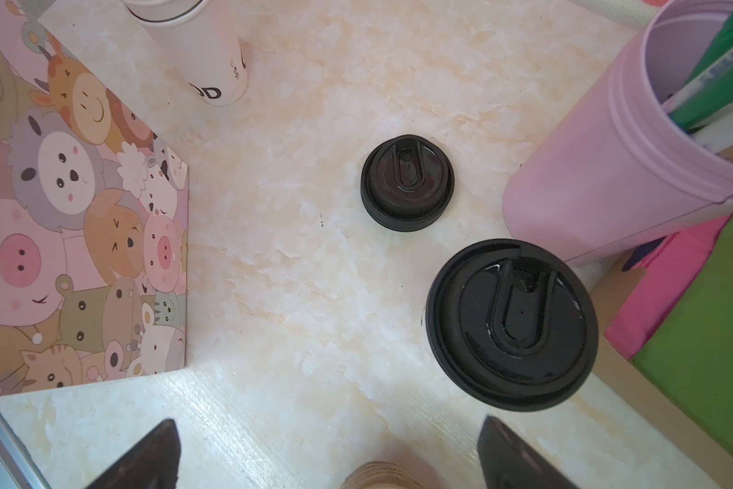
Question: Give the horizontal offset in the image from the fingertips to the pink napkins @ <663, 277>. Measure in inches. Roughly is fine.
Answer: To line the gripper up with the pink napkins @ <663, 277>, it needs to move 10 inches right.

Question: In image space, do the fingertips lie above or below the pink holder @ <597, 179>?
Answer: In the image, the fingertips are below the pink holder @ <597, 179>.

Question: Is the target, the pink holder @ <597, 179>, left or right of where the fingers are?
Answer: Horizontally, the pink holder @ <597, 179> is offset from the gripper to the right.

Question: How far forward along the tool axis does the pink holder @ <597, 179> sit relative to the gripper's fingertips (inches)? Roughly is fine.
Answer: The approach-axis offset between the TCP and the pink holder @ <597, 179> is 5 inches.

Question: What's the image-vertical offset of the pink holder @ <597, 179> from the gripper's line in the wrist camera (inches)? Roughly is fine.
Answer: In tool coordinates, the vertical delta from the gripper's pointing axis to the pink holder @ <597, 179> is 2 inches up.

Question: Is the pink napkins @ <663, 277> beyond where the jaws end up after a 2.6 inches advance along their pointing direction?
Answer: yes

